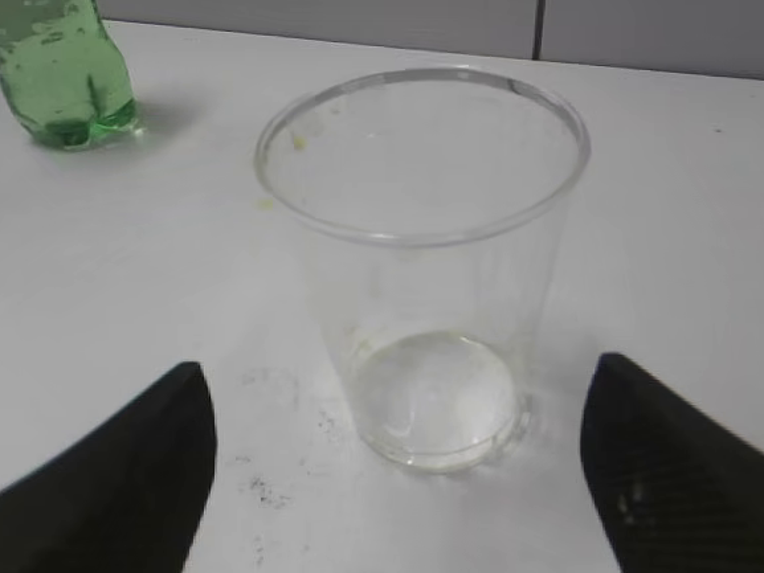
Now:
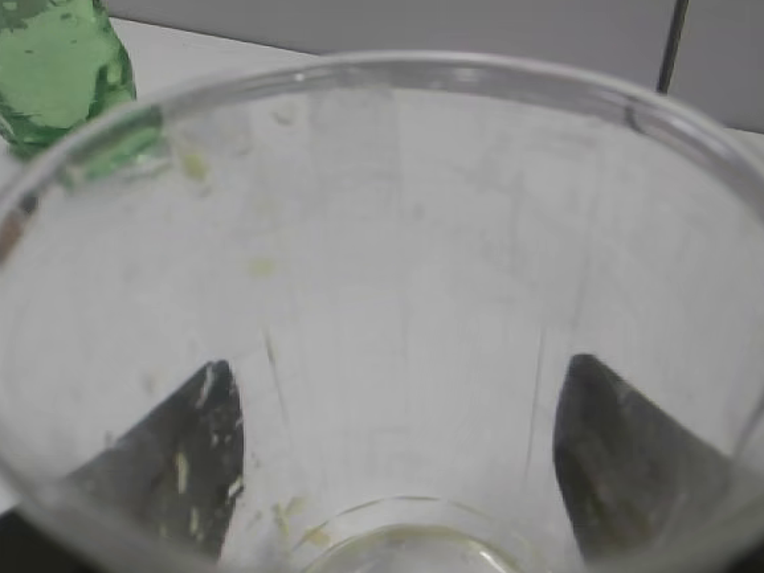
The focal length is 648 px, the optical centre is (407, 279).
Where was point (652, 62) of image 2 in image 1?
[526, 31]
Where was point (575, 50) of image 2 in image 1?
[469, 25]
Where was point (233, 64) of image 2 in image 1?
[189, 50]
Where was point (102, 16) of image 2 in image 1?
[97, 24]
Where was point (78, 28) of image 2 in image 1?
[83, 37]
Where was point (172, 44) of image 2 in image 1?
[128, 35]
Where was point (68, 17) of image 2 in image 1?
[75, 28]
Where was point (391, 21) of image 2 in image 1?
[320, 7]
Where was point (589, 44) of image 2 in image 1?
[479, 19]
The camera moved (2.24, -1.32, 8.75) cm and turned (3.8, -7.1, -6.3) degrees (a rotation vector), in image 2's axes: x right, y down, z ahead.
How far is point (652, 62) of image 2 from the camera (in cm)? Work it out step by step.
In image 1: (526, 31)
Lens distortion: small
Without the rotation = (526, 31) rotated by (-3.8, 7.1, 6.3) degrees = (632, 91)
Parallax in y = 91 - 62 = 29 px
Pixels from centre = 91 - 279 = -188 px
Depth = (focal length * move down - pixels from centre * move ahead) / parallax = (648 * (-1.32) - (-188) * 8.75) / 29 = (-855.36 - (-1645)) / 29 = 789.64 / 29 = 27.2 cm
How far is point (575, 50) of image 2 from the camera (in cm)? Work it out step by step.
In image 1: (469, 25)
Lens distortion: small
Without the rotation = (469, 25) rotated by (-3.8, 7.1, 6.3) degrees = (574, 81)
Parallax in y = 81 - 50 = 31 px
Pixels from centre = 81 - 279 = -198 px
Depth = (focal length * move down - pixels from centre * move ahead) / parallax = (648 * (-1.32) - (-198) * 8.75) / 31 = (-855.36 - (-1732.5)) / 31 = 877.14 / 31 = 28.3 cm
